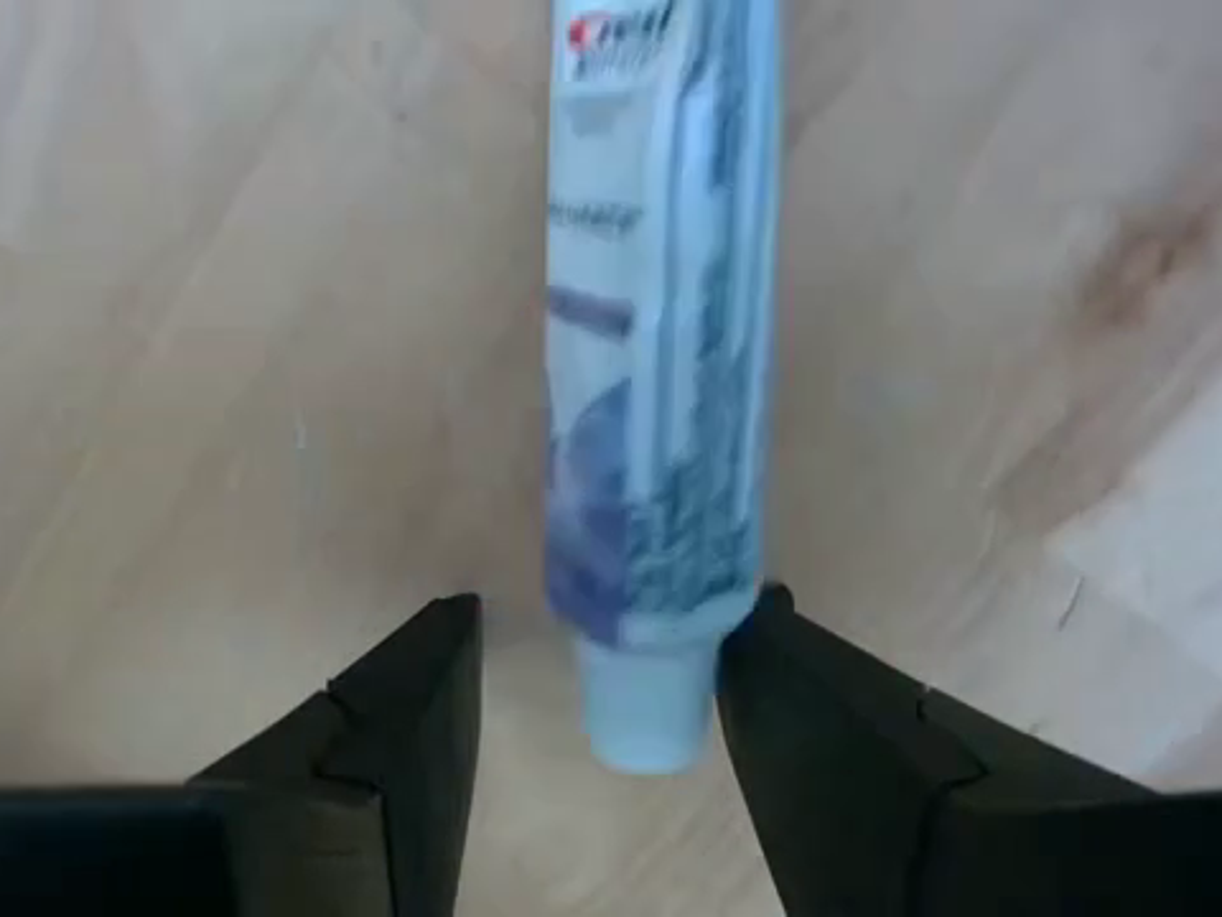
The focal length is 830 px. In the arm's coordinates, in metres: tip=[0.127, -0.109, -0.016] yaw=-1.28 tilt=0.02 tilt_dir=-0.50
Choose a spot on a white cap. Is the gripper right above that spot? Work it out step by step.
White cap: pixel (647, 689)
Where the gripper would land: (591, 611)
Gap right in the picture ≈ 0.003 m
Gap up in the picture ≈ 0.004 m
Picture right, in the arm's axes = (cos(yaw), sin(yaw)) = (cos(-1.28), sin(-1.28)) = (0.287, -0.958)
Picture up, in the arm's axes = (-sin(yaw), cos(yaw)) = (0.958, 0.287)
Move = gap right · picture right + gap up · picture up = 0.003 · (0.287, -0.958) + 0.004 · (0.958, 0.287) = (0.005, -0.002) m
Goal = tip + move = (0.127, -0.109) + (0.005, -0.002) = (0.132, -0.111) m
Length of the move = √(0.005² + (-0.002)²) = 0.005 m
Lined up (within 0.02 m)? 0.005 < 0.02, so yes
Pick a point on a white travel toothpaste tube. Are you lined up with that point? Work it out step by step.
White travel toothpaste tube: pixel (665, 90)
Where the gripper would land: (591, 611)
Gap right in the picture ≈ 0.003 m
Gap up in the picture ≈ 0.061 m
Picture right, in the arm's axes = (cos(yaw), sin(yaw)) = (cos(-1.28), sin(-1.28)) = (0.287, -0.958)
Picture up, in the arm's axes = (-sin(yaw), cos(yaw)) = (0.958, 0.287)
Move = gap right · picture right + gap up · picture up = 0.003 · (0.287, -0.958) + 0.061 · (0.958, 0.287) = (0.059, 0.015) m
Goal = tip + move = (0.127, -0.109) + (0.059, 0.015) = (0.186, -0.094) m
Length of the move = √(0.059² + 0.015²) = 0.061 m
Lined up (within 0.02 m)? 0.061 ≥ 0.02, so no
